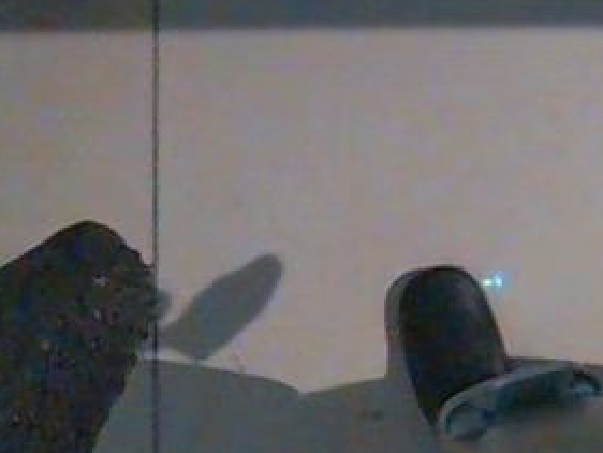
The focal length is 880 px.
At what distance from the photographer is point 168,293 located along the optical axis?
648 mm

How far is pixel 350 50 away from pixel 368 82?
0.086 ft

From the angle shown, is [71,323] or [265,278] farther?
[265,278]

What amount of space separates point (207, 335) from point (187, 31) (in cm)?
22.3

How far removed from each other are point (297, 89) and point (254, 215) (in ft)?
0.318

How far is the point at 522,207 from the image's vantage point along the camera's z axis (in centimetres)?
61.8

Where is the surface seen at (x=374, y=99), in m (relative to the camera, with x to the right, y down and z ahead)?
(0.052, -0.090, 0.626)

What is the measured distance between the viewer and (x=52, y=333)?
0.263ft

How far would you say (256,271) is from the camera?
0.640m

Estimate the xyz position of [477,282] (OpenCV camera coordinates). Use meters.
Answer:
(0.125, 0.040, 0.624)

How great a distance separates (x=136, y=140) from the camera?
2.119 ft

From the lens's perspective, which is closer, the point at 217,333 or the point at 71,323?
the point at 71,323

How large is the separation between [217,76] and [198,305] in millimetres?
169

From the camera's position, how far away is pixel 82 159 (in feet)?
2.133

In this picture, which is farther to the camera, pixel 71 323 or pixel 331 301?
pixel 331 301

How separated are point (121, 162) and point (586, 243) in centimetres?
34.2

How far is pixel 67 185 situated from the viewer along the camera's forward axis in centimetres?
65.2

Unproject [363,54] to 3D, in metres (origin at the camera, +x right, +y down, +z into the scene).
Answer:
(0.044, -0.123, 0.625)

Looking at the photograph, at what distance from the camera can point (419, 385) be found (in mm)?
612

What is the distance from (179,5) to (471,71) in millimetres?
216

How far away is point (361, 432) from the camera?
0.635 meters
